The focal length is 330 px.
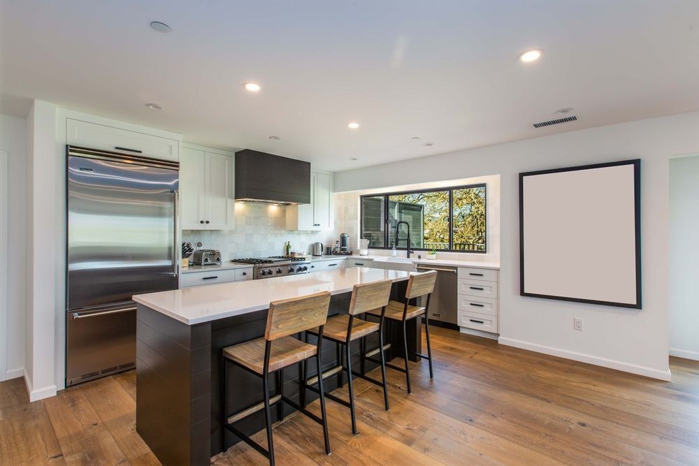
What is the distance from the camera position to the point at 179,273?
3.41 metres

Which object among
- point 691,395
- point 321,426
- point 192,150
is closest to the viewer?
point 321,426

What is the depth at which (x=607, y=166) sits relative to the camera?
318cm

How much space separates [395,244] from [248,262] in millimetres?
2546

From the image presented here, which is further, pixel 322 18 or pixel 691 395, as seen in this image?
pixel 691 395

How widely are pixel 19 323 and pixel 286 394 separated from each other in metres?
2.68

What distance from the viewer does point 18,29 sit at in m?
1.72

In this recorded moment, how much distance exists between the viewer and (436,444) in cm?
202

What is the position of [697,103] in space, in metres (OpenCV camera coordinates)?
(2.79, -1.04, 2.65)

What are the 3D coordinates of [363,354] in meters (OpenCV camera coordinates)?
(0.12, 1.07, 2.92)

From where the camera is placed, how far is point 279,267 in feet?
14.3

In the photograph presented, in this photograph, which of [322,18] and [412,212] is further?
[412,212]

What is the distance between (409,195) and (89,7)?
465 centimetres

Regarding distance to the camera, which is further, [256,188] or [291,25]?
[256,188]

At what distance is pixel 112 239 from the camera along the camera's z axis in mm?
2943

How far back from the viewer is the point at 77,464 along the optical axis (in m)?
1.85

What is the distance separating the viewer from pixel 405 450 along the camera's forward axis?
1956mm

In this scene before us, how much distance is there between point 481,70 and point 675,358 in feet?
12.1

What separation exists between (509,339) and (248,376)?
303cm

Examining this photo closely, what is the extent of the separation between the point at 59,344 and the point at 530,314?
450cm

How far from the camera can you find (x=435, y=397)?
8.48 feet

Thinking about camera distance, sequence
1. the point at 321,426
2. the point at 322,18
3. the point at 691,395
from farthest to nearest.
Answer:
the point at 691,395
the point at 321,426
the point at 322,18

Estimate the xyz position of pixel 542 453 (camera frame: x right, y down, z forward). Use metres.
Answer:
(1.13, 1.29, 1.94)
